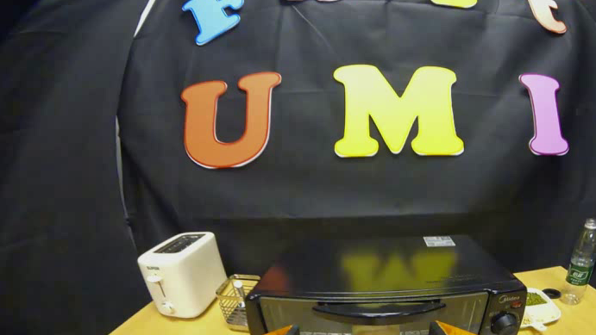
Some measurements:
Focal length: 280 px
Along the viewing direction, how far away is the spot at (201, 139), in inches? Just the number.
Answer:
29
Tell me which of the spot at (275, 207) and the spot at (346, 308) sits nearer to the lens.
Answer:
spot at (346, 308)
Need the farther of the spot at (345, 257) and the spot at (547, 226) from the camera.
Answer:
spot at (547, 226)
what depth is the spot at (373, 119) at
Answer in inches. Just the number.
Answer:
26
